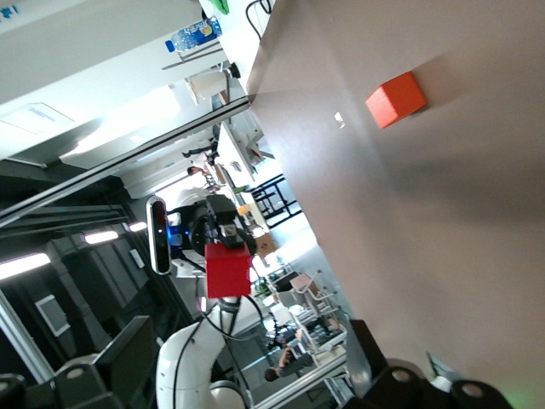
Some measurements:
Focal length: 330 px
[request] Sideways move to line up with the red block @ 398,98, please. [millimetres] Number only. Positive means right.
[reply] 173
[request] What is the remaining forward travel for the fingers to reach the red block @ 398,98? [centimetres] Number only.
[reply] 28.0
